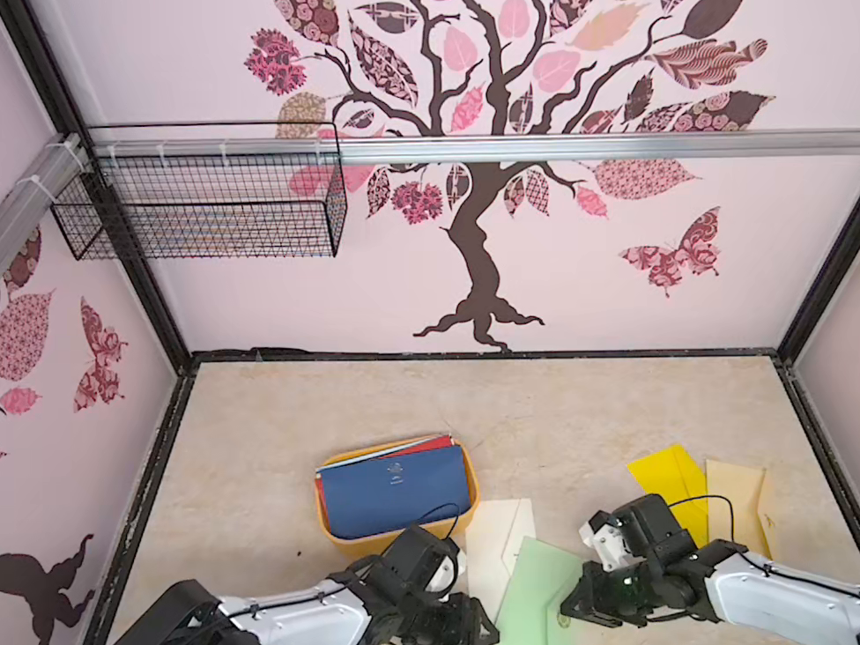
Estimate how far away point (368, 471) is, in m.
0.978
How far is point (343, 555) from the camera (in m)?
0.948
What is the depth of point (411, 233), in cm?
109.5
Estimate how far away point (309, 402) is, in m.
1.177
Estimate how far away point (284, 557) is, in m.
0.974
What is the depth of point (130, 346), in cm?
109.6
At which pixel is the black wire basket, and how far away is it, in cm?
(104, 213), 100.0 cm
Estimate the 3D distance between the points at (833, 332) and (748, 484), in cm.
35.6
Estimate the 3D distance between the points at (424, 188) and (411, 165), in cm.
4.5
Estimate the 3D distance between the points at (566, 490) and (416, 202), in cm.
53.4
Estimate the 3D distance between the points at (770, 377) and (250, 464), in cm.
96.3
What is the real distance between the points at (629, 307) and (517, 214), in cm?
30.0
